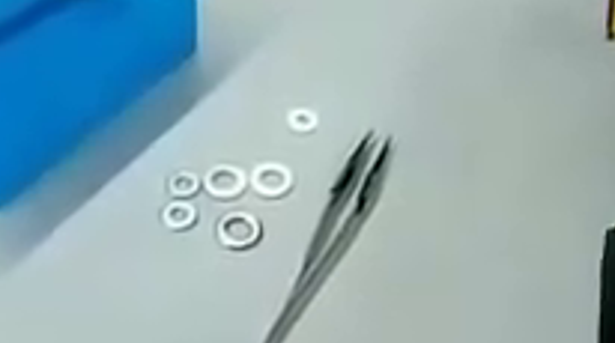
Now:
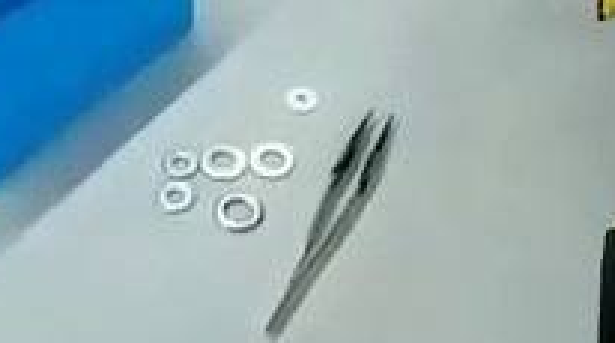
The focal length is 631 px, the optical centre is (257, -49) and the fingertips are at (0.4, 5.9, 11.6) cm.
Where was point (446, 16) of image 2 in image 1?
[450, 36]
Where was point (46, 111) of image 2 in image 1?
[53, 132]
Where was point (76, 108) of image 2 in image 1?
[83, 129]
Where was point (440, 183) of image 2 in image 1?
[442, 200]
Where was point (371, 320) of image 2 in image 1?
[368, 335]
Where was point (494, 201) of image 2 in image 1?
[494, 219]
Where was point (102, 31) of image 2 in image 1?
[108, 52]
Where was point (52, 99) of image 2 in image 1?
[58, 121]
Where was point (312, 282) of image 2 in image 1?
[311, 298]
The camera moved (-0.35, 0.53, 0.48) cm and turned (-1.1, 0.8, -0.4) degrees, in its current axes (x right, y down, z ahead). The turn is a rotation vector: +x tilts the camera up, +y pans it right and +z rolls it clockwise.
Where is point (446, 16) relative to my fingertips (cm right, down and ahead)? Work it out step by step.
In image 1: (450, 36)
Lens distortion: too large to triangulate
Depth by eye ≈ 36.2 cm
Right of the camera ≈ 11.2 cm
Down from the camera ≈ 3.9 cm
From the fingertips = (right, down, depth) - fingertips = (11.2, 3.9, 36.2) - (0.4, 5.9, 11.6) = (10.8, -2.0, 24.6) cm
Between the fingers? no
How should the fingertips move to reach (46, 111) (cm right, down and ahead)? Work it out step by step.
In image 1: (53, 132)
Lens distortion: too large to triangulate
Depth by eye ≈ 25.9 cm
Right of the camera ≈ -9.2 cm
Down from the camera ≈ 7.0 cm
From the fingertips = (right, down, depth) - fingertips = (-9.2, 7.0, 25.9) - (0.4, 5.9, 11.6) = (-9.6, 1.1, 14.3) cm
Between the fingers? no
